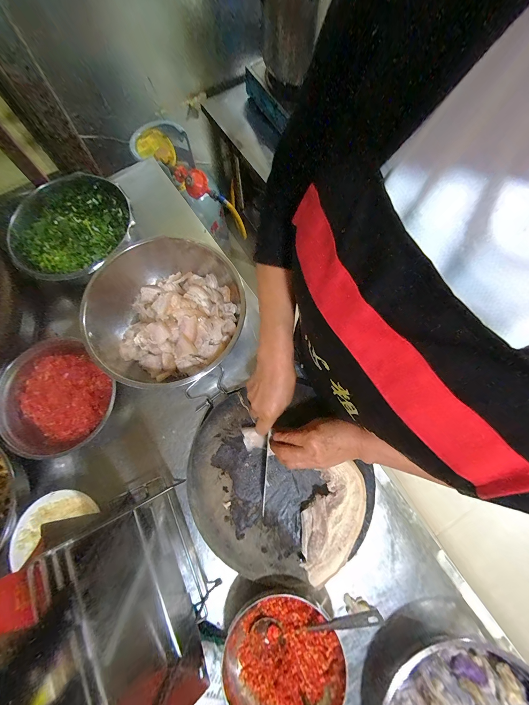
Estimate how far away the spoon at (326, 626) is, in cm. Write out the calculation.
Edge pixels: (250, 631), (384, 620)
Actual size across the view ≈ 19.5 cm
Size in the image = sqrt((384 - 250)^2 + (631 - 620)^2) = 134 px
Focal length ≈ 270 px
Distance from the camera = focal length * actual size / size in the image = 270 * 19.5 / 134 = 39.3 cm
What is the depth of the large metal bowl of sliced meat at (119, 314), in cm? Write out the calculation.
Edge pixels: (80, 311), (246, 311)
Actual size across the view ≈ 32.3 cm
Size in the image = 246 - 80 = 166 px
Distance from the camera = focal length * actual size / size in the image = 270 * 32.3 / 166 = 52.5 cm
